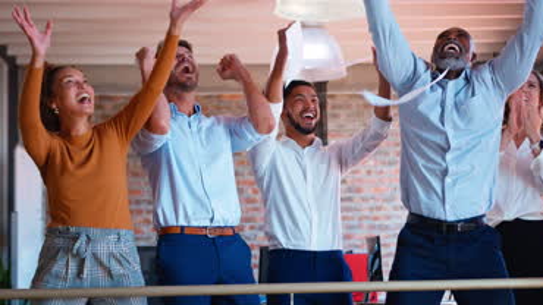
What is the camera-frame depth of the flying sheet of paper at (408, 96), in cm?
274.8
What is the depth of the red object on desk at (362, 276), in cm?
591.0
